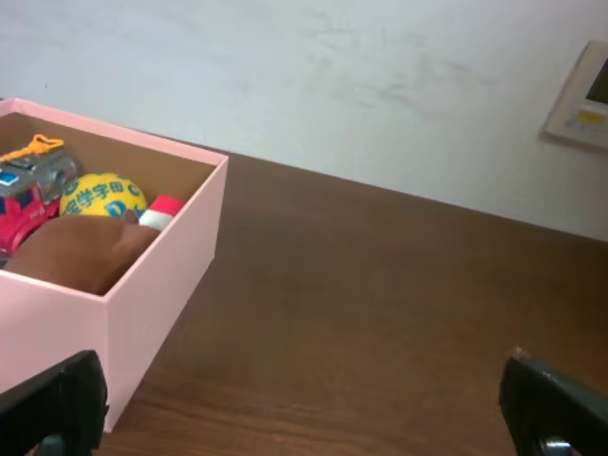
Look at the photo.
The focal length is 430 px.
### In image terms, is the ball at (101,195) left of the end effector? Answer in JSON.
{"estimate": true}

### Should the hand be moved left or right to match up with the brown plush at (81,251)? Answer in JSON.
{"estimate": "left"}

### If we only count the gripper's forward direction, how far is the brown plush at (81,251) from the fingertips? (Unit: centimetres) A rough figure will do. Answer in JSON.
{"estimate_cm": 15}

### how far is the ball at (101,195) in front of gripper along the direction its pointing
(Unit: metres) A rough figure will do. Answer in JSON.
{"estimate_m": 0.23}

